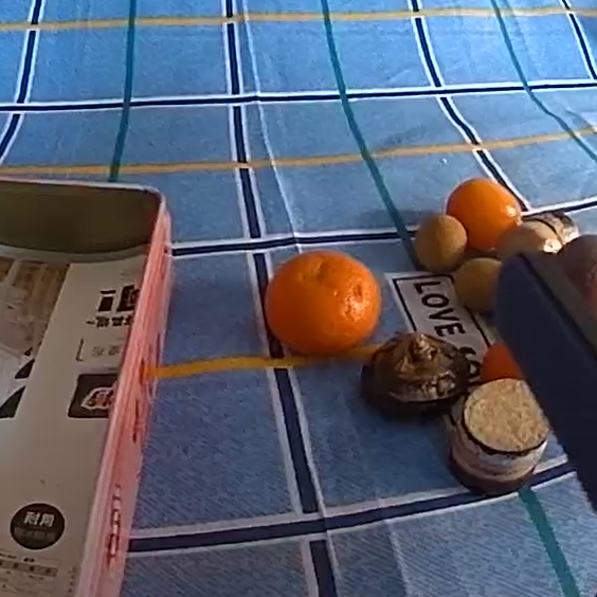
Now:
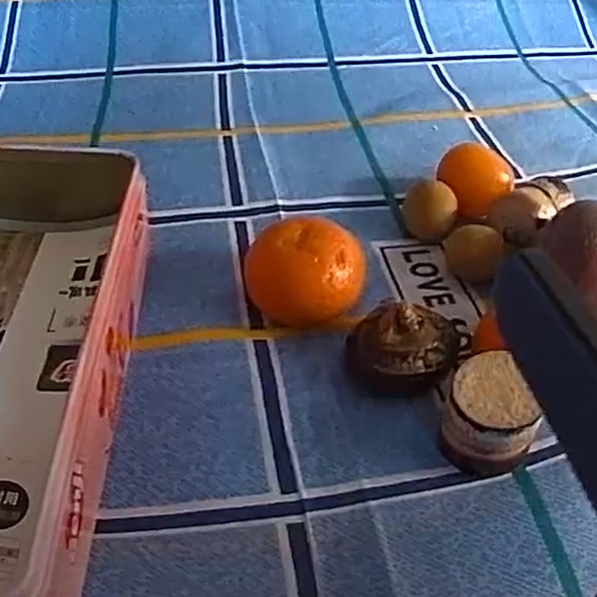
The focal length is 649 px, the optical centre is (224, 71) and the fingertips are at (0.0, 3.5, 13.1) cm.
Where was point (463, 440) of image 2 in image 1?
[473, 462]
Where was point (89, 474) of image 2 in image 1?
[124, 497]
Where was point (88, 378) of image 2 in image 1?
[124, 408]
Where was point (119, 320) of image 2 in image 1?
[149, 351]
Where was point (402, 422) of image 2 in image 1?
[416, 445]
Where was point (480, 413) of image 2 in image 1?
[489, 437]
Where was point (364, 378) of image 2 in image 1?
[380, 404]
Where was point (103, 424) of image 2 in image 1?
[135, 450]
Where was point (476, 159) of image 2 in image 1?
[484, 193]
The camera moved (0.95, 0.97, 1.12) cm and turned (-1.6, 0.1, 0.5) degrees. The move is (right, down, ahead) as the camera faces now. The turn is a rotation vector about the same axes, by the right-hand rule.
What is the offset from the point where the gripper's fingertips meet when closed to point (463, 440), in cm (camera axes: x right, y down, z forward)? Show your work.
Same point in image 1: (473, 462)
Lens distortion: too large to triangulate
Estimated depth ~ 17.0 cm
Right of the camera ~ 7.5 cm
Down from the camera ~ 11.6 cm
Offset = (right, down, depth) - fingertips = (7.5, 11.6, 17.0) - (0.0, 3.5, 13.1) = (7.5, 8.1, 3.9) cm
If I closed now, would that point be between the fingertips? no
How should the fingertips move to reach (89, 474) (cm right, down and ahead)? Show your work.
Same point in image 1: (124, 497)
Lens distortion: too large to triangulate
Estimated depth ~ 16.2 cm
Right of the camera ~ -4.0 cm
Down from the camera ~ 11.9 cm
Offset = (right, down, depth) - fingertips = (-4.0, 11.9, 16.2) - (0.0, 3.5, 13.1) = (-4.0, 8.4, 3.1) cm
If I closed now, would that point be between the fingertips? no
